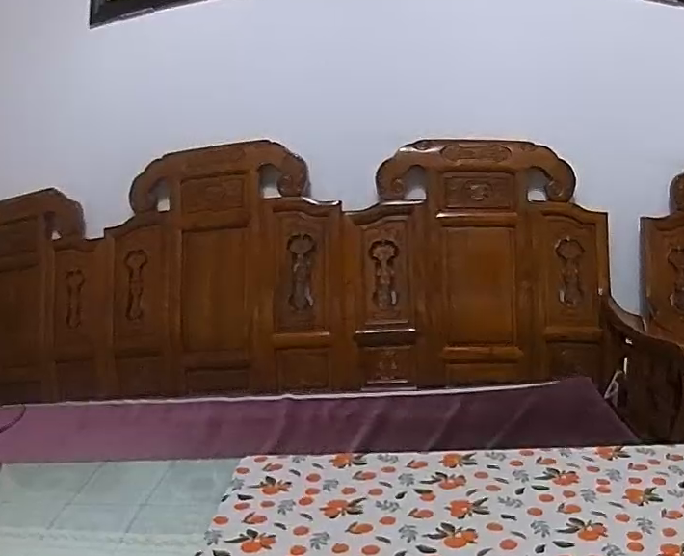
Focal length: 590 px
Prompt: Is the surface at (x=228, y=445) nearer to the camera than the surface at (x=294, y=97), or the other way round?
A: the surface at (x=294, y=97)
B: the surface at (x=228, y=445)
Response: B

Prompt: Say the depth of the surface at (x=679, y=145).
A: 1.48 meters
B: 5.80 meters
C: 2.93 meters
Response: A

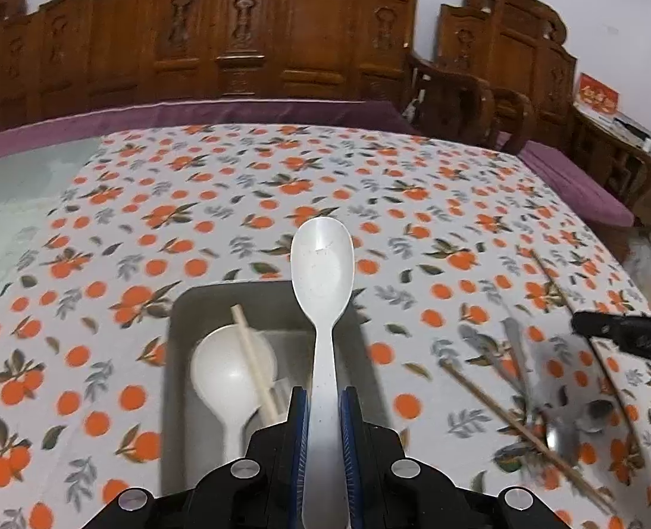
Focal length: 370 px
Prompt: Is the surface at (x=232, y=415) nearer to the camera than the surface at (x=284, y=240), or the other way round?
A: the surface at (x=232, y=415)
B: the surface at (x=284, y=240)
Response: A

Prompt: Say the depth of the surface at (x=220, y=497).
A: 0.06 meters
B: 0.03 meters
C: 0.26 meters
D: 0.13 meters
Response: A

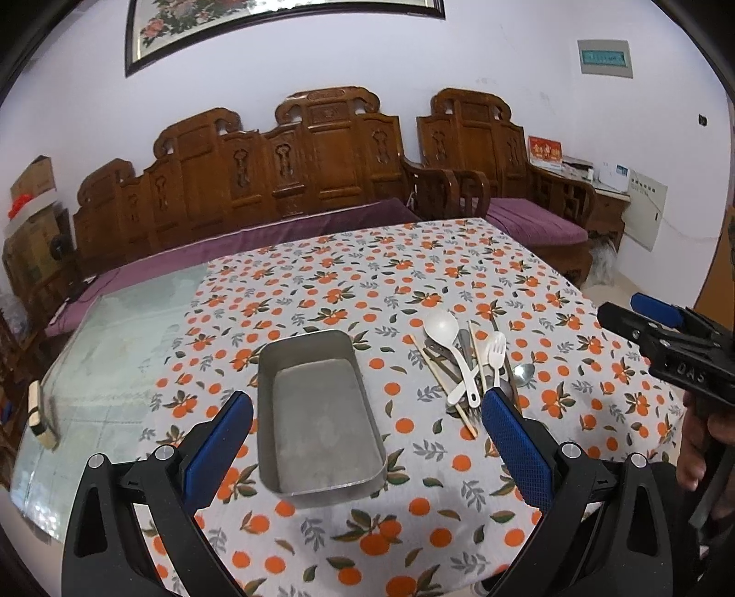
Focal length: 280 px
Prompt: Is the surface at (x=509, y=522) nearer to the camera than the surface at (x=368, y=402), or the other way round?
A: the surface at (x=368, y=402)
B: the surface at (x=509, y=522)
Response: B

Prompt: Say the depth of the surface at (x=200, y=357).
A: 1.73 meters
B: 0.42 meters
C: 0.86 meters
D: 3.51 meters
Response: B

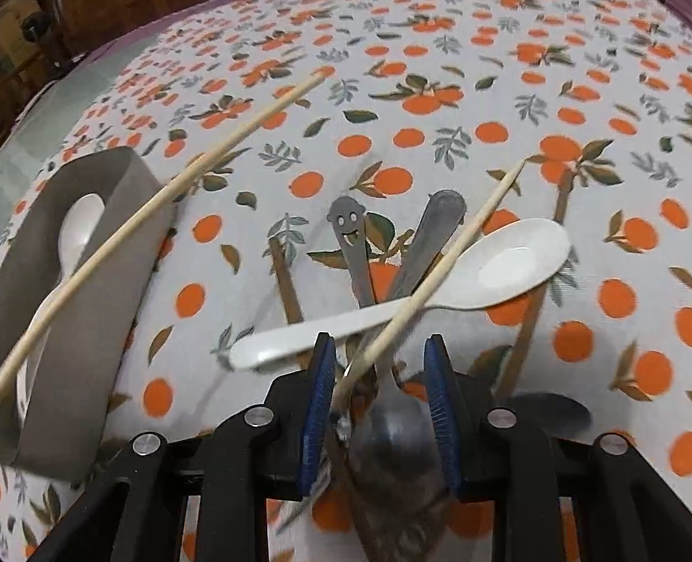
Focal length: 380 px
Prompt: Is the surface at (x=358, y=325) nearer to the camera than the surface at (x=549, y=5), or the other way round?
A: the surface at (x=549, y=5)
B: the surface at (x=358, y=325)
Response: B

Prompt: Say the depth of the surface at (x=110, y=522).
A: 0.12 meters
B: 0.07 meters
C: 0.05 meters
Response: C

